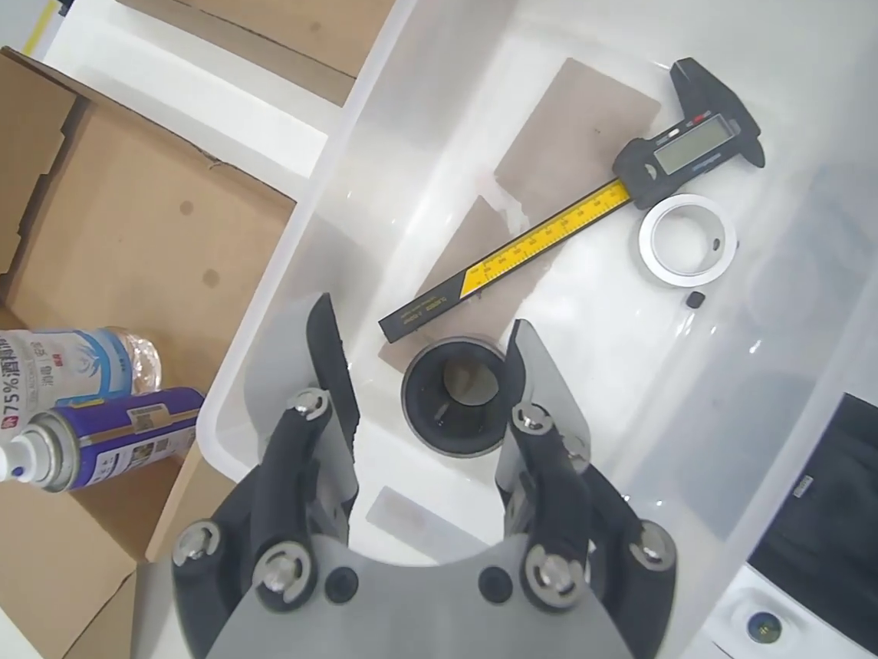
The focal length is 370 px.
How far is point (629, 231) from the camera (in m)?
0.204
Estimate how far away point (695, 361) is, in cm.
19.6
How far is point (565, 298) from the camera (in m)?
0.211
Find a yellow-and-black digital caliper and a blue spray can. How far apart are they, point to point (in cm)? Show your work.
Yellow-and-black digital caliper: pixel (547, 229), depth ≈ 20.6 cm
Blue spray can: pixel (103, 429), depth ≈ 18.3 cm
Offset across the image ≈ 26.0 cm
Depth offset = 20.6 - 18.3 = 2.3 cm
Distance = √(offset across the image² + depth offset²) = √(26.0² + 2.3²) = 26.1 cm
